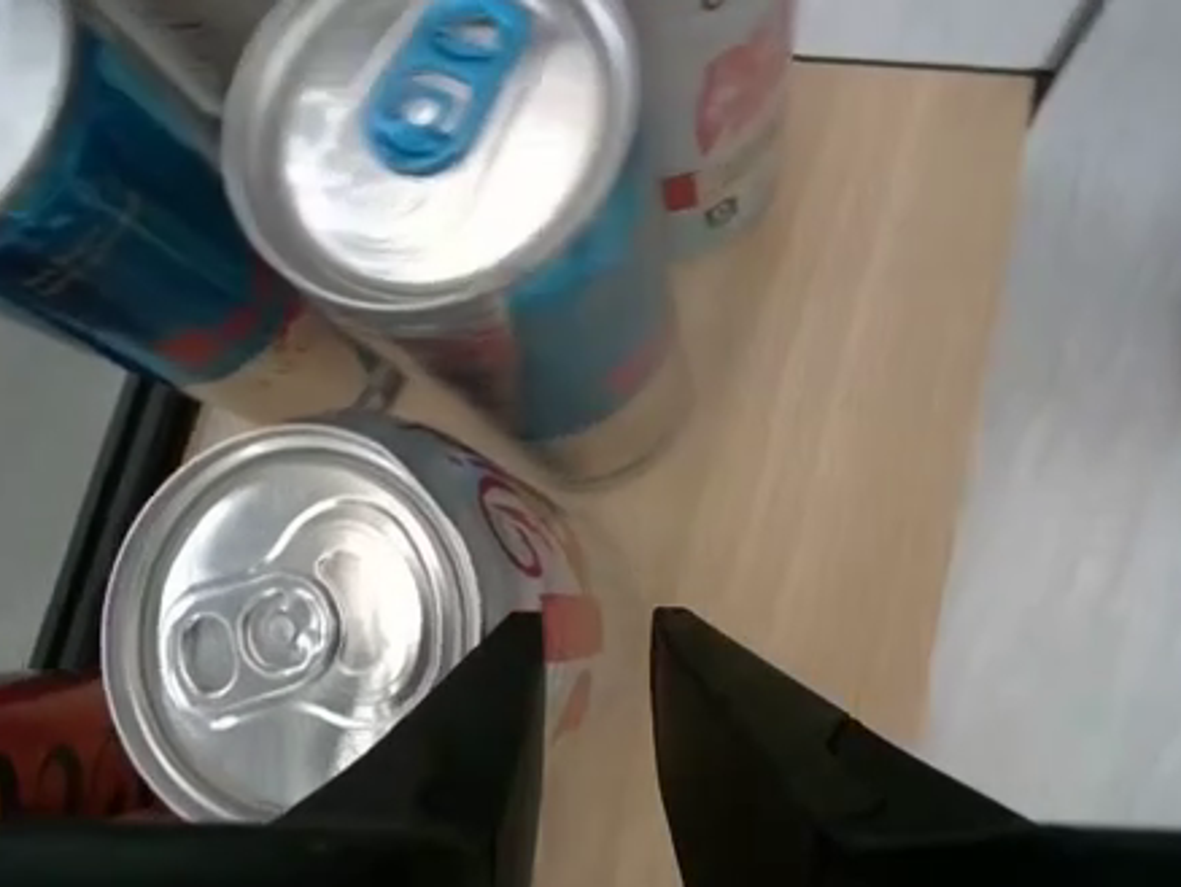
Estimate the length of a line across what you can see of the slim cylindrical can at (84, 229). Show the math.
True size ≈ 4.5 cm
Endpoints: (43, 329), (149, 75)
Size in the image = √((149 − 43)² + (329 − 75)²) = 275 px
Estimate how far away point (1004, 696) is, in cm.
24.1
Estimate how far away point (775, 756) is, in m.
0.067
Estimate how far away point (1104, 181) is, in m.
0.254
